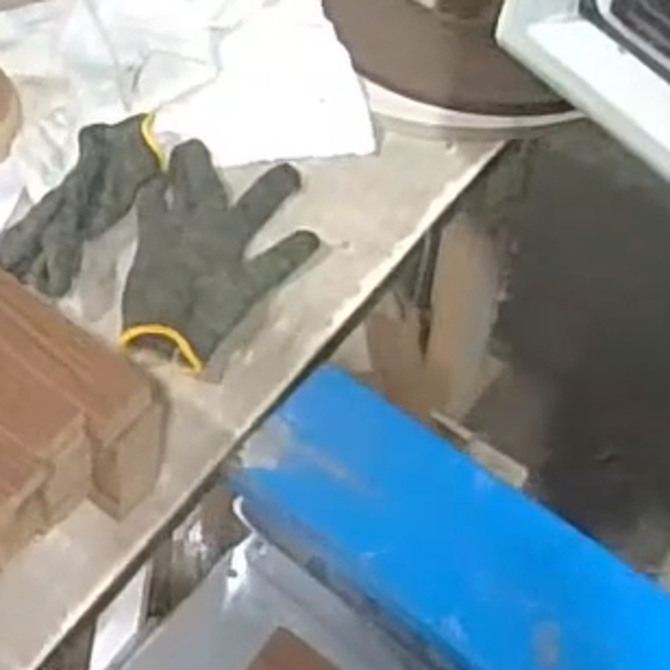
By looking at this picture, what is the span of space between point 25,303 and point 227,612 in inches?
8.83

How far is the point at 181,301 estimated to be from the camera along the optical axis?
2.949 feet

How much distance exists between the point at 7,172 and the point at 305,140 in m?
0.25

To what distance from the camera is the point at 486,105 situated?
1.02 metres

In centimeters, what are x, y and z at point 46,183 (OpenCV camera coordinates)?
(-23.2, -12.2, 98.3)

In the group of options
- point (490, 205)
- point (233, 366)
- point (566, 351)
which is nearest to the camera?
point (233, 366)

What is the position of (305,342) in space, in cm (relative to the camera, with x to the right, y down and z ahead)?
(-2.2, 0.5, 92.3)

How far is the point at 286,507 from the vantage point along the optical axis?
730 mm

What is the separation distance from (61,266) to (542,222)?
1.02 metres

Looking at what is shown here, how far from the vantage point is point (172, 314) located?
893 millimetres

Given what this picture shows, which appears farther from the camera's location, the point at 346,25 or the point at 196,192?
the point at 346,25

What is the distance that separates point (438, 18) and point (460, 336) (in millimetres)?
461

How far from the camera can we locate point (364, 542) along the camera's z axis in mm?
705

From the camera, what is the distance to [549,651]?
2.229 feet

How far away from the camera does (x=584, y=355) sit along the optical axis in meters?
1.79

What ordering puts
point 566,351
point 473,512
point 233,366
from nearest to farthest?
point 473,512
point 233,366
point 566,351

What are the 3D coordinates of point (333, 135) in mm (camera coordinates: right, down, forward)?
(-1, -165, 1028)

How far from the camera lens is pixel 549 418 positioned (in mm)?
1852

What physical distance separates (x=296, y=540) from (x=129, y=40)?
0.53 meters

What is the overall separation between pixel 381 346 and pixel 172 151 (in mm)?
574

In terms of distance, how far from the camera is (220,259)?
95.0cm

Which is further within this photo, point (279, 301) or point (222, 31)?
point (222, 31)

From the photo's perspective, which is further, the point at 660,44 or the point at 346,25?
the point at 346,25
